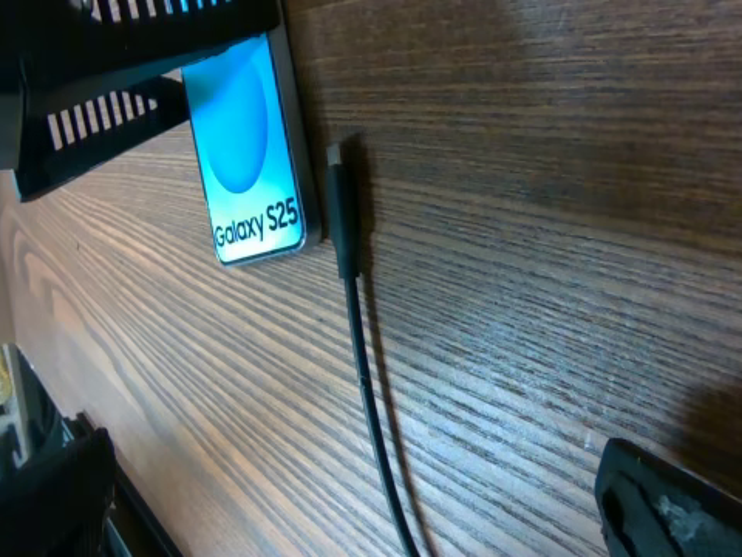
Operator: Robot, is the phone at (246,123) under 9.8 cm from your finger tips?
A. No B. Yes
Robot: A
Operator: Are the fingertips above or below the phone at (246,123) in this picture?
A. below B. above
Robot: A
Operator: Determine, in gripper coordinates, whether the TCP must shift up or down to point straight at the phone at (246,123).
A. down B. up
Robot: B
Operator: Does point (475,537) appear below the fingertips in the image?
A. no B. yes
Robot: B
